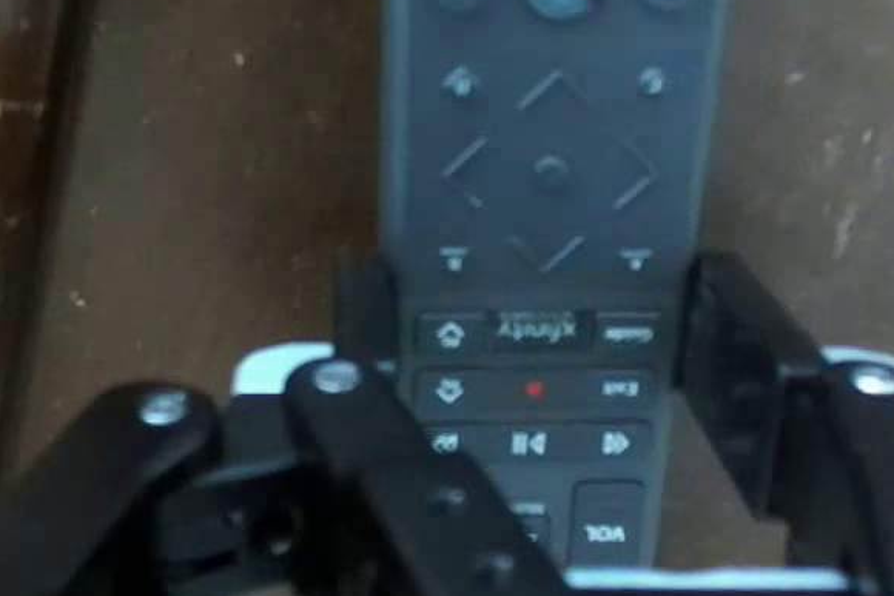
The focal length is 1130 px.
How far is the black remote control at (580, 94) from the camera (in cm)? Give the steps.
Physical span ≈ 4.5 cm
Opposite edges: (384, 89), (714, 99)
Span in pixels = √((714 − 384)² + (99 − 89)²) = 330 px
Distance from the camera = focal length × physical span / span in pixels = 1130 × 4.5 / 330 = 15.4 cm
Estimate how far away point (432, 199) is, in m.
0.157
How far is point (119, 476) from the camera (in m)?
0.107
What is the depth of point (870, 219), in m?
0.184
